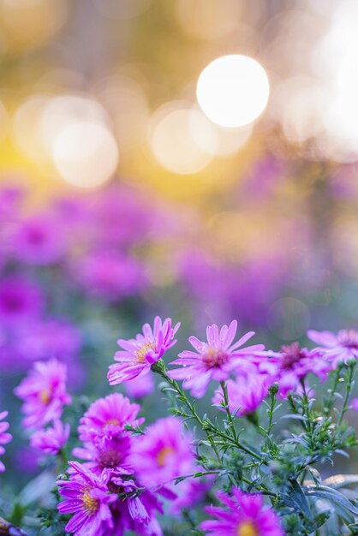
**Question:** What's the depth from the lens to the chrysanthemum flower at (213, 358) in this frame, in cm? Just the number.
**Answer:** 31.0

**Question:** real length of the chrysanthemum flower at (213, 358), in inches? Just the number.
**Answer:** 1.3

